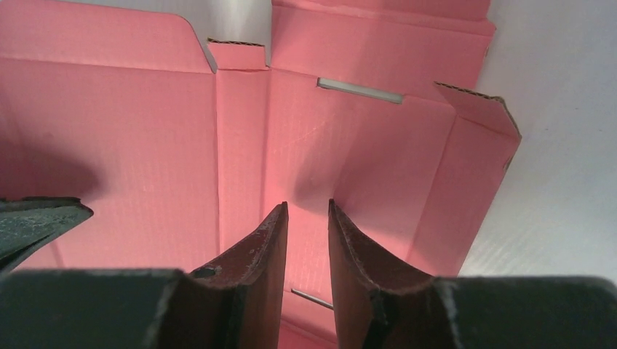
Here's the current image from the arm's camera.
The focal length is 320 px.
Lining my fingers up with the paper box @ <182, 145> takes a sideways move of 6 cm to the left.
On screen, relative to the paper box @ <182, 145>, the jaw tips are lower.
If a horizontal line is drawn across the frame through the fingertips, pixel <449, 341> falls below it.
